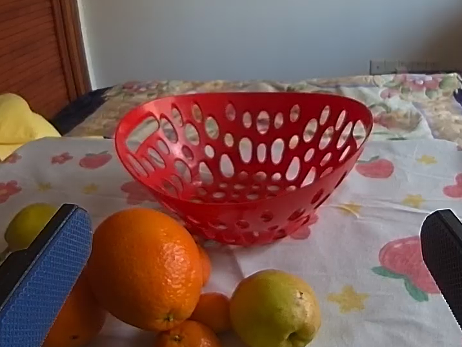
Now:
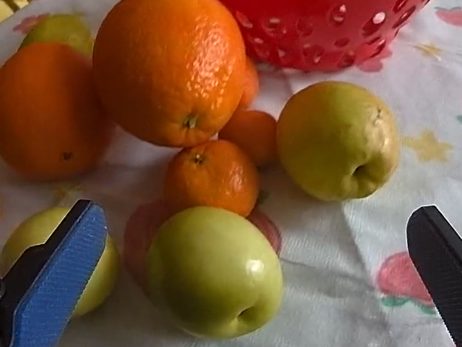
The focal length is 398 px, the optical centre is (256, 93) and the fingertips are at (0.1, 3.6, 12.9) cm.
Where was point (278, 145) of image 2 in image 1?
[231, 320]
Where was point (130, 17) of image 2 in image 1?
[116, 247]
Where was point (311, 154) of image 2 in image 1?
[256, 329]
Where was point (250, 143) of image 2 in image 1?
[211, 319]
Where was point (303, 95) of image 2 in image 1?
[246, 286]
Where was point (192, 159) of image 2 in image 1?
[173, 338]
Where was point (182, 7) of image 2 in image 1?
[153, 237]
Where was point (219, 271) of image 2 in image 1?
out of view
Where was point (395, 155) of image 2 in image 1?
[316, 321]
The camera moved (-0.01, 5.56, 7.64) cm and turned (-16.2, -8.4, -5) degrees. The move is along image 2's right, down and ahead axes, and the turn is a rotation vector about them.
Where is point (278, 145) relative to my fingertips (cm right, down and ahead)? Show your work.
Same point in image 1: (231, 320)
Lens distortion: too large to triangulate
Depth by eye: about 19.3 cm
Right of the camera = (x - centre x) * depth / focal length = (278 - 256) * 19.3 / 398 = 1.1 cm
Down from the camera = (y - centre y) * depth / focal length = (145 - 93) * 19.3 / 398 = 2.5 cm
Offset = (right, down, depth) - fingertips = (1.1, 2.5, 19.3) - (0.1, 3.6, 12.9) = (1.0, -1.1, 6.4) cm
Between the fingers? no
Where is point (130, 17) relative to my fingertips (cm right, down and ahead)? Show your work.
Same point in image 1: (116, 247)
Lens distortion: too large to triangulate
Depth by eye: about 17.2 cm
Right of the camera: about -5.7 cm
Down from the camera: about -3.4 cm
Offset = (right, down, depth) - fingertips = (-5.7, -3.4, 17.2) - (0.1, 3.6, 12.9) = (-5.8, -7.0, 4.3) cm
Between the fingers? no
